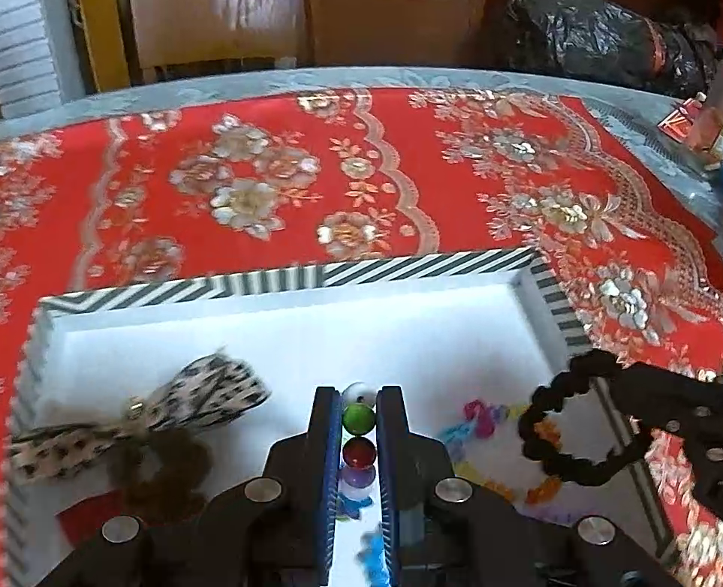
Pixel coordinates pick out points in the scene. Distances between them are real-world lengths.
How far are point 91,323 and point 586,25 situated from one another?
87.4 centimetres

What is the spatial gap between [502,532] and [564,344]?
234 millimetres

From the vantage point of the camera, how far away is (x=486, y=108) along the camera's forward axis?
0.495 metres

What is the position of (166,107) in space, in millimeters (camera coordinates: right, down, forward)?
(-210, -198, 436)

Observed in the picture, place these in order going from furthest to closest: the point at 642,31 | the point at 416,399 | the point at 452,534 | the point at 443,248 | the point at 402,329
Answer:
1. the point at 642,31
2. the point at 443,248
3. the point at 402,329
4. the point at 416,399
5. the point at 452,534

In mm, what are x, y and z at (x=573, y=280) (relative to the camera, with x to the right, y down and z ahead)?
(166, -10, 337)

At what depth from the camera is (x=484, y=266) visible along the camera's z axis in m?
0.303

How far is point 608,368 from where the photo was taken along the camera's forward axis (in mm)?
184

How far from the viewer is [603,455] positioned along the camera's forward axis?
23.8 cm

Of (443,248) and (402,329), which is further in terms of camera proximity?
(443,248)

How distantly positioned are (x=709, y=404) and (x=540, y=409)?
8.1 cm

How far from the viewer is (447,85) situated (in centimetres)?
52.6

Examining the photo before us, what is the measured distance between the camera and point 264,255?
1.069 feet

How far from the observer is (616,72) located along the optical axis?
70.5cm

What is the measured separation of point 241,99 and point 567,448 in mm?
436

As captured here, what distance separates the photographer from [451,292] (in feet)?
1.024

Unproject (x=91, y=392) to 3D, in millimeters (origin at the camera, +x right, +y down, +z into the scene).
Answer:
(-163, 61, 241)

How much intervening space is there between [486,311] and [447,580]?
0.250 metres

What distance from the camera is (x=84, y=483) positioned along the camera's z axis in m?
0.205

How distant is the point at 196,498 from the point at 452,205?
29.4 cm

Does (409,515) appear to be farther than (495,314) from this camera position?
No

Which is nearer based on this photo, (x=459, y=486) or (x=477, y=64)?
(x=459, y=486)

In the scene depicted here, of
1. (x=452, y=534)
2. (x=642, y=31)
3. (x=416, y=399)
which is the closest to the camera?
(x=452, y=534)
